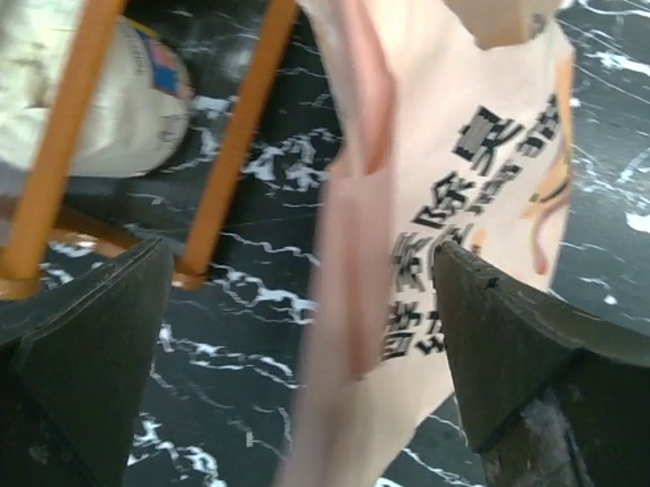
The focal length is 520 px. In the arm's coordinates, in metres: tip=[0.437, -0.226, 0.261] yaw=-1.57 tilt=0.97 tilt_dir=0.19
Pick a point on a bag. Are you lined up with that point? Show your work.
Bag: pixel (508, 117)
Where the gripper would land if it went straight down: (388, 238)
Gap right in the picture ≈ 0.063 m
Gap up in the picture ≈ 0.048 m
Picture right, in the arm's axes = (cos(yaw), sin(yaw)) = (cos(-1.57), sin(-1.57)) = (0.001, -1.000)
Picture up, in the arm's axes = (-sin(yaw), cos(yaw)) = (1.000, 0.001)
Move = gap right · picture right + gap up · picture up = 0.063 · (0.001, -1.000) + 0.048 · (1.000, 0.001) = (0.048, -0.063) m
Target = tip + move = (0.437, -0.226) + (0.048, -0.063) = (0.485, -0.289) m
Length of the move = √(0.048² + (-0.063)²) = 0.079 m
Lined up (within 0.02 m)? 0.079 ≥ 0.02, so no
